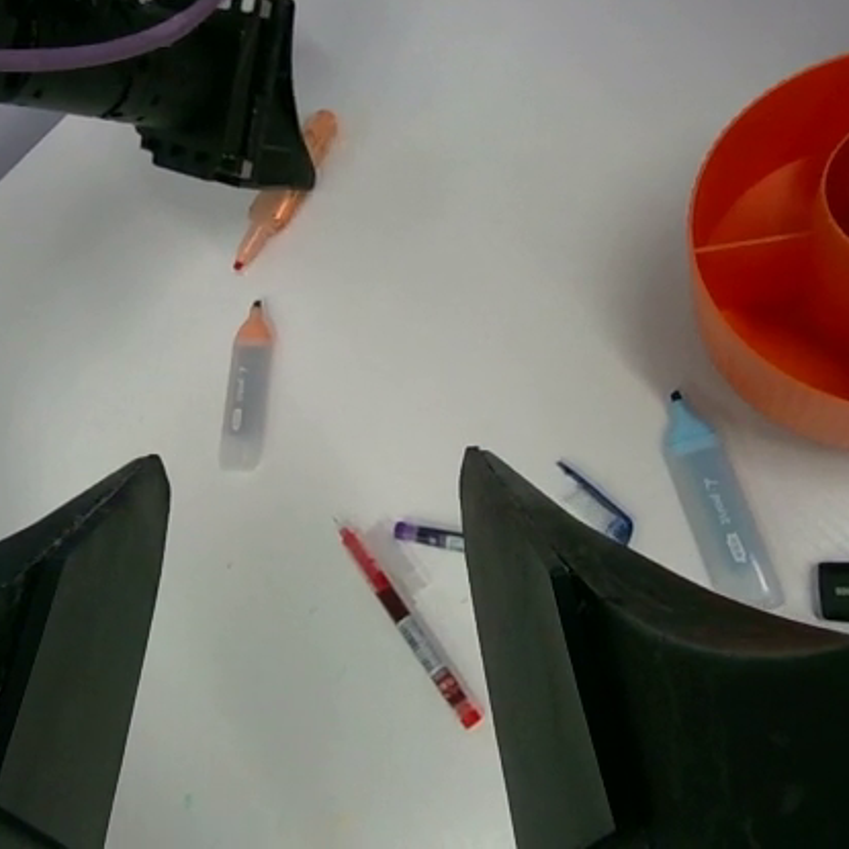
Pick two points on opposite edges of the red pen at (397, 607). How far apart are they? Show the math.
Actual size ≈ 11.5 cm
Opposite edges: (343, 527), (475, 724)
Size in pixels = √((475 - 343)² + (724 - 527)²) = 237 px
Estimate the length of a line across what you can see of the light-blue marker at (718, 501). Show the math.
Actual size ≈ 2.5 cm
Opposite edges: (687, 515), (742, 492)
Size in pixels = √((742 - 687)² + (515 - 492)²) = 60 px
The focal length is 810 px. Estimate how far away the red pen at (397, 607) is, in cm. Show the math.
Distance from the camera = focal length · actual size / size in pixels = 810 · 11.5 / 237 = 39.3 cm
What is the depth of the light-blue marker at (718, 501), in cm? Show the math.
Distance from the camera = focal length · actual size / size in pixels = 810 · 2.5 / 60 = 33.8 cm
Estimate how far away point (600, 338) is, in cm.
41.0
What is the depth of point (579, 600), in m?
0.080
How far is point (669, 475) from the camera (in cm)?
37.8
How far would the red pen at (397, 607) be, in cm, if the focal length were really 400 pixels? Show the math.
Distance from the camera = focal length · actual size / size in pixels = 400 · 11.5 / 237 = 19.4 cm
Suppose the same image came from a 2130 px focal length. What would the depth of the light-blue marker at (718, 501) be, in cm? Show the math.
Distance from the camera = focal length · actual size / size in pixels = 2130 · 2.5 / 60 = 88.8 cm
